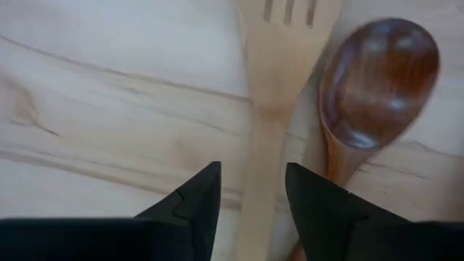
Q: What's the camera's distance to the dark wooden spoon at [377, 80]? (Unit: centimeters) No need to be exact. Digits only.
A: 12
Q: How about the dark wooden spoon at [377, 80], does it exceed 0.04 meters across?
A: yes
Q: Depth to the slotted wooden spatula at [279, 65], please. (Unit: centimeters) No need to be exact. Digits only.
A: 14
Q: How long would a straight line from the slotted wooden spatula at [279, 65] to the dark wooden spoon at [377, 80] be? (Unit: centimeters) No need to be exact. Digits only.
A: 5
